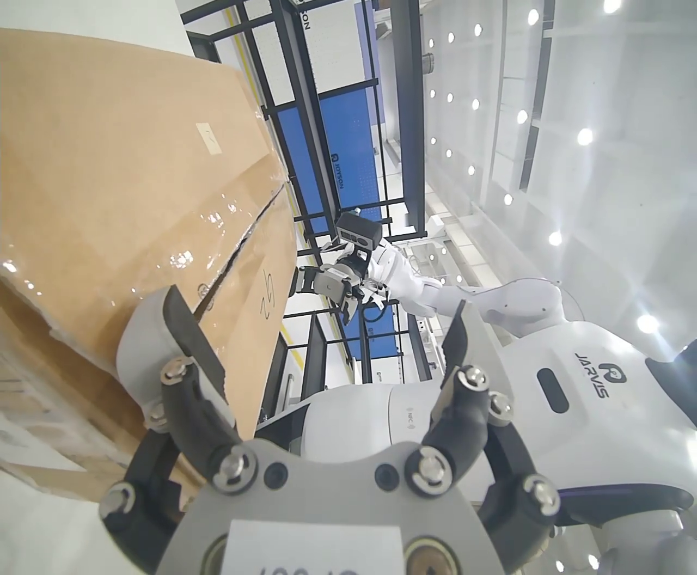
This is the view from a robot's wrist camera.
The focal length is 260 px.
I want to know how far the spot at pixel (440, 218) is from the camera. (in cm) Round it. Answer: 584 centimeters.
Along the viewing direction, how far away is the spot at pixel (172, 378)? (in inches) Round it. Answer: 3 inches.
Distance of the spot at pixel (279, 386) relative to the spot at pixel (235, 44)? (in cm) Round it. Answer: 291 centimeters.
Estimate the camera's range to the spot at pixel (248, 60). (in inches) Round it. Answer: 91 inches.
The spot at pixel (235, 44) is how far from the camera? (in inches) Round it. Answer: 84 inches.
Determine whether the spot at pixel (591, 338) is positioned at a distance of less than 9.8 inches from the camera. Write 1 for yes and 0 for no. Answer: 0
